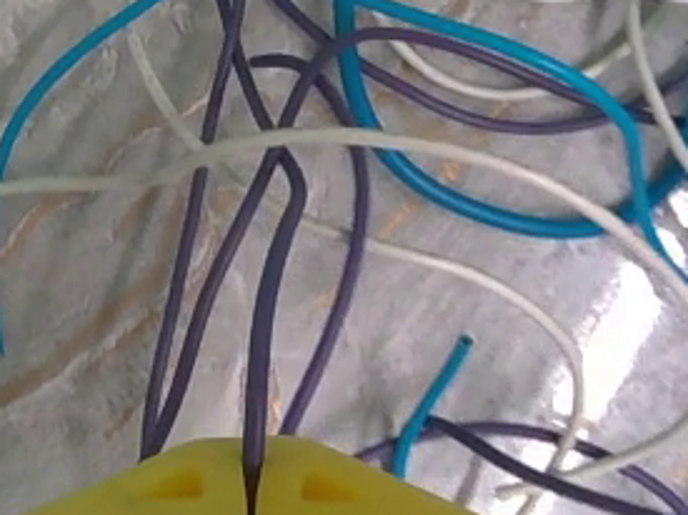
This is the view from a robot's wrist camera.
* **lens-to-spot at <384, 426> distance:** 5.9 inches.
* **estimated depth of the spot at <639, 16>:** 6.1 inches.
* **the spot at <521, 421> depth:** 6.0 inches.
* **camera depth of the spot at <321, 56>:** 5.5 inches.
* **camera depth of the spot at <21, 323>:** 5.4 inches.
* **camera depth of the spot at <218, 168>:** 5.6 inches.
